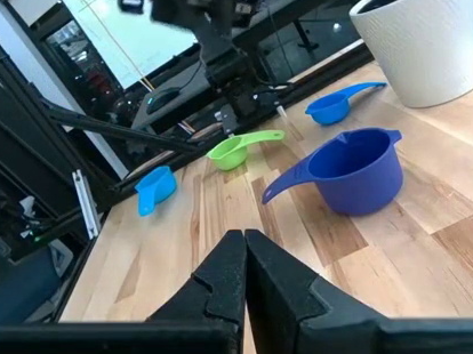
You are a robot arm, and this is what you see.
- the dark blue cup at 360,174 distance along gripper axis (centimeters): 21.4
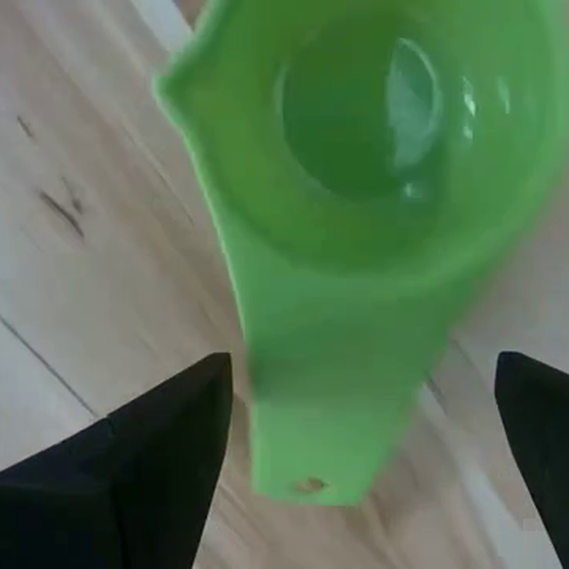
- the green measuring cup distance along gripper axis (centimeters): 3.1
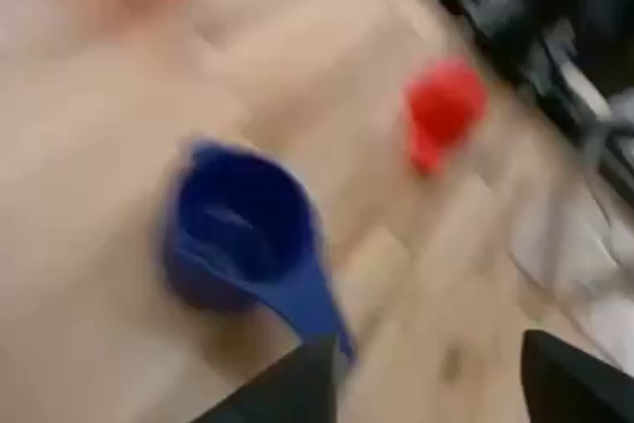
- the dark blue cup distance along gripper axis (centimeters): 19.8
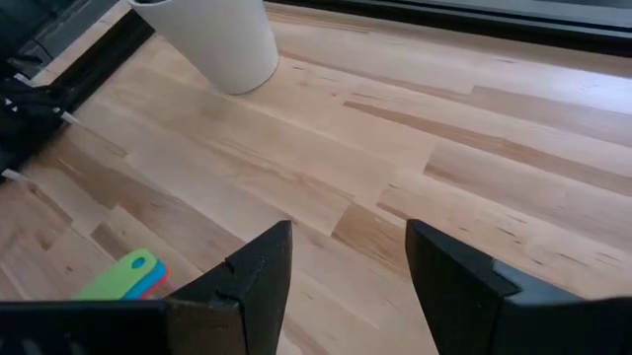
- the white plant pot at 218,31 distance along gripper axis (centimeters): 25.7
